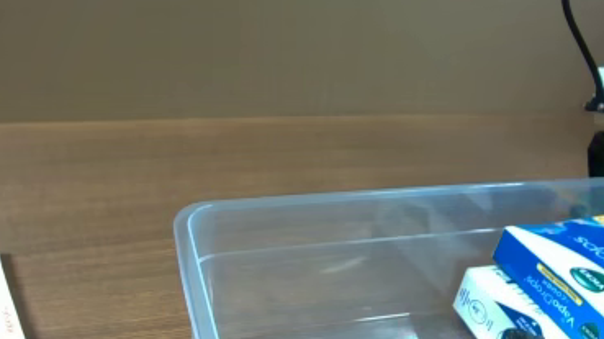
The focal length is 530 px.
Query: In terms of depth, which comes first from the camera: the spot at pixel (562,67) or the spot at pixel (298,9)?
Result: spot at pixel (298,9)
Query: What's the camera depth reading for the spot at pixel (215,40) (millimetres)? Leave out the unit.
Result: 588
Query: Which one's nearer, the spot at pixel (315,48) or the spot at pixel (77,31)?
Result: spot at pixel (77,31)
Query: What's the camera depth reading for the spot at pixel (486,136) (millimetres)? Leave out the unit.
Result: 684
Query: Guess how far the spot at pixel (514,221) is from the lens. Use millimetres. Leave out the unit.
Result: 359
